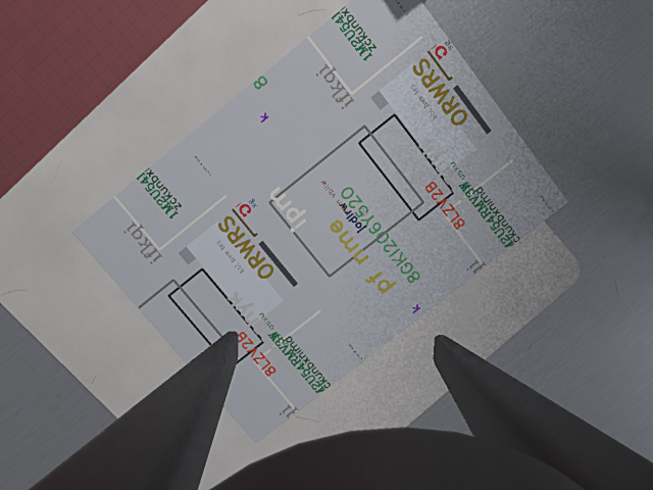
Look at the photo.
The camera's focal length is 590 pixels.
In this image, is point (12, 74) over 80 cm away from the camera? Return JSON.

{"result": true}

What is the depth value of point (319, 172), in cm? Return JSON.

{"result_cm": 43.0}

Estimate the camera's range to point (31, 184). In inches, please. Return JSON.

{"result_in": 16.8}

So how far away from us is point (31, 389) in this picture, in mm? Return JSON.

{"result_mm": 449}

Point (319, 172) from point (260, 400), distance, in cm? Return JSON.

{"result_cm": 17.9}

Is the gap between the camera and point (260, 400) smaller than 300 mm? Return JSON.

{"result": false}

